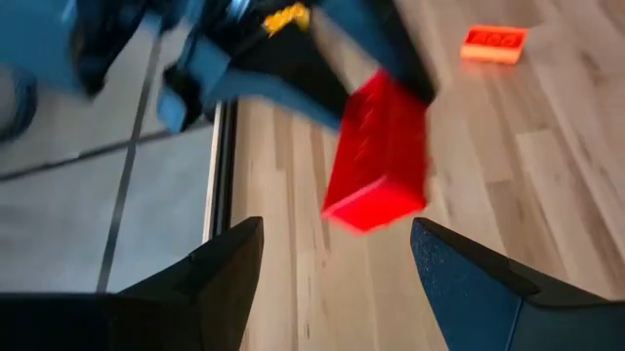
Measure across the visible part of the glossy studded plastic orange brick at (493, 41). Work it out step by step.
Physical span: about 4.1 cm
Edges: (491, 60), (495, 27)
Apparent span = sqrt((495 - 491)^2 + (60 - 27)^2) = 33 px
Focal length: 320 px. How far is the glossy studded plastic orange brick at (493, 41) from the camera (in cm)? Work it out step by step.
Distance = focal length * physical span / apparent span = 320 * 4.1 / 33 = 39.8 cm
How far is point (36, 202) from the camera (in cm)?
213.1
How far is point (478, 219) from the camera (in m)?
0.329
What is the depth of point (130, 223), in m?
1.735
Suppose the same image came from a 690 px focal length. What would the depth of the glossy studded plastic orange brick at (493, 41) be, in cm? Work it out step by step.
Distance = focal length * physical span / apparent span = 690 * 4.1 / 33 = 85.7 cm
